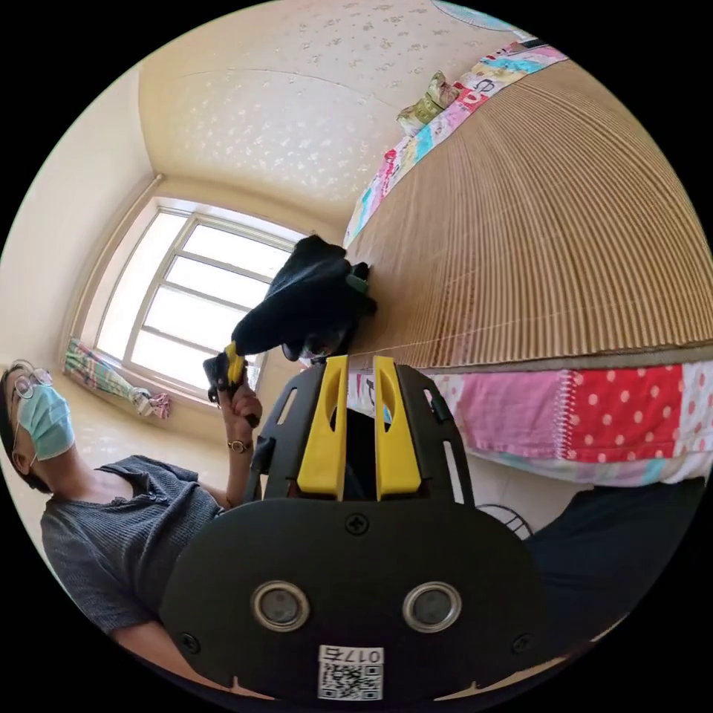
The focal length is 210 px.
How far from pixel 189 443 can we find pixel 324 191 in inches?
97.44

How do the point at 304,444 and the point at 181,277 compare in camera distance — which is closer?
the point at 304,444

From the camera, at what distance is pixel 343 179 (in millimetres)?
1363

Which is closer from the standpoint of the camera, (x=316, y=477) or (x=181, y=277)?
(x=316, y=477)

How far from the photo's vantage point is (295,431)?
75mm

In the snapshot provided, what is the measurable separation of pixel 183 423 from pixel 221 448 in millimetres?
383

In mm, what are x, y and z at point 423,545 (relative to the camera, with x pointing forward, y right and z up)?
(38, 17, -45)

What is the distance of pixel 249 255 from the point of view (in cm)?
183.9

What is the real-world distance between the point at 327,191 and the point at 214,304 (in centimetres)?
150.4

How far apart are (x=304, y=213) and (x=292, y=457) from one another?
244.1 cm

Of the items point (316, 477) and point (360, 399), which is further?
point (360, 399)

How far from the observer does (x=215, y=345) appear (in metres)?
1.630

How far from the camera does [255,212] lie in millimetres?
1646

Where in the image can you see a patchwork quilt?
[593, 417]

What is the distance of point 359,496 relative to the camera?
0.415 m

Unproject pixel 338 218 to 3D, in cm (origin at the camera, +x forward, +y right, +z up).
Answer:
(186.7, -17.9, 151.5)

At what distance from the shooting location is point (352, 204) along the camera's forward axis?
1.638 meters

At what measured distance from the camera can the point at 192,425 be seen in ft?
4.440
